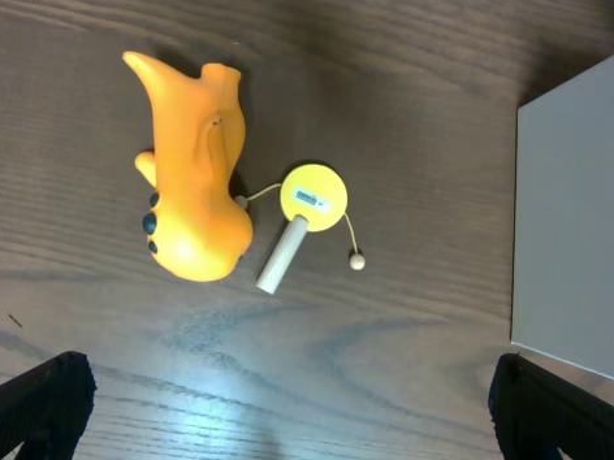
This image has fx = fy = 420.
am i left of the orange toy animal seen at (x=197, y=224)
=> no
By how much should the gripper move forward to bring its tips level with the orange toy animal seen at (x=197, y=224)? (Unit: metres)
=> 0.156 m
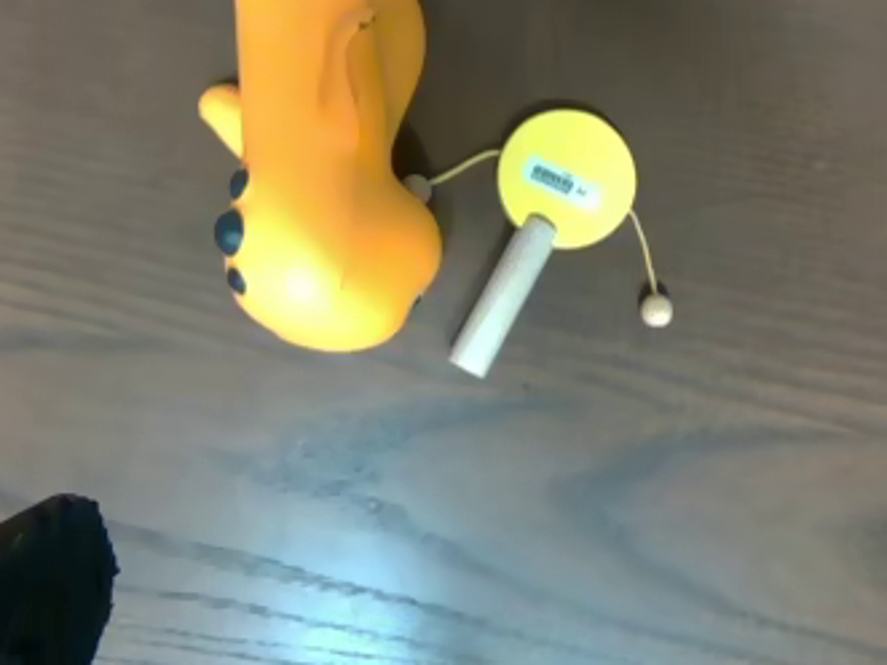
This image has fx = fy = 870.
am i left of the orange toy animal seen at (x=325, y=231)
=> no
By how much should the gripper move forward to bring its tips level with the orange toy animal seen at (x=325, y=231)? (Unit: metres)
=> 0.156 m
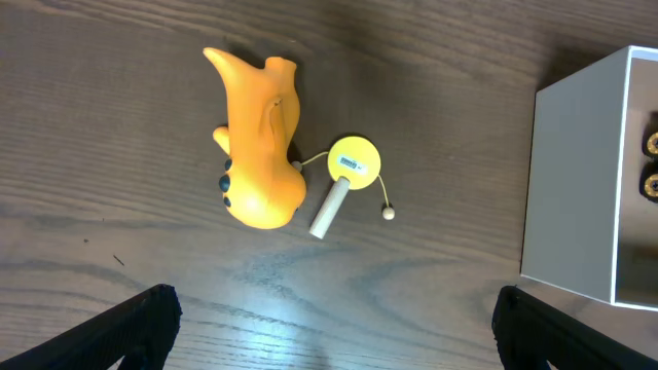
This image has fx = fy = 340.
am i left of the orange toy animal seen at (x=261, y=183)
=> no
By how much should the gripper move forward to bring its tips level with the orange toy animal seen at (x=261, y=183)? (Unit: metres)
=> 0.156 m
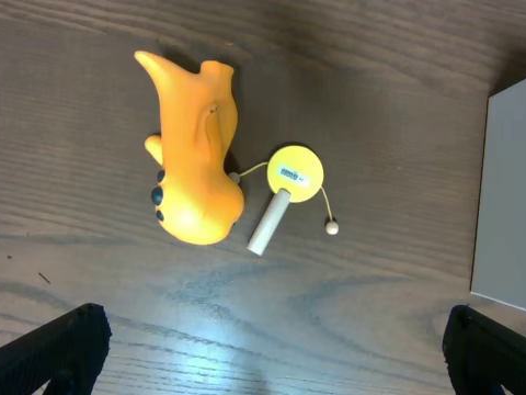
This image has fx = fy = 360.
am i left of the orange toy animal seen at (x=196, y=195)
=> no
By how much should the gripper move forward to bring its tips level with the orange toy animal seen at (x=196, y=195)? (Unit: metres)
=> 0.156 m
